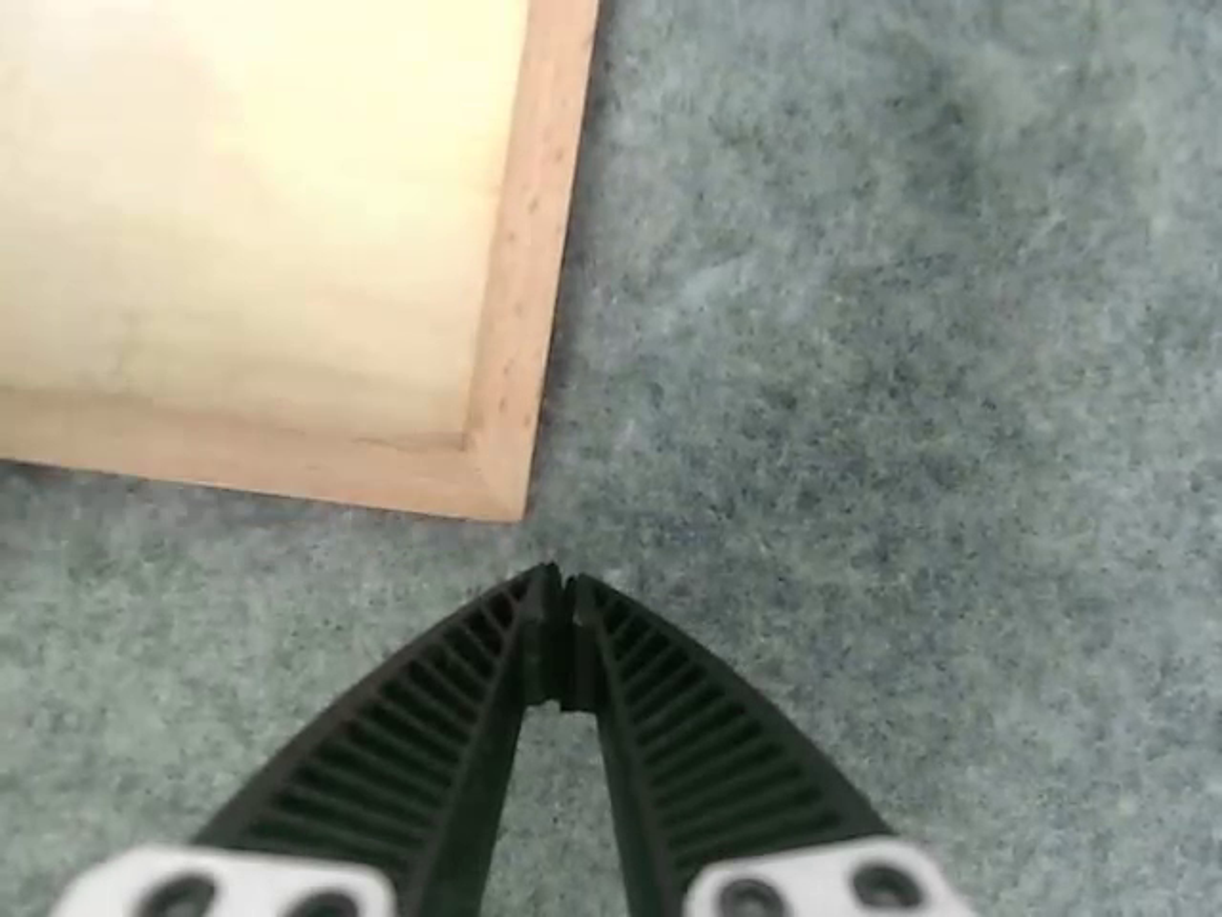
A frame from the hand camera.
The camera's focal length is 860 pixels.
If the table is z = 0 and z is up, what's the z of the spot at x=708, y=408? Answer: 0.000 m
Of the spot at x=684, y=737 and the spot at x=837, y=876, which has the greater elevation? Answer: the spot at x=837, y=876
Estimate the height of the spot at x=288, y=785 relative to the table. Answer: 0.051 m
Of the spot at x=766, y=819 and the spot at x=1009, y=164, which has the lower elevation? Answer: the spot at x=1009, y=164
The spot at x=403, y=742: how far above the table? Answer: 0.046 m
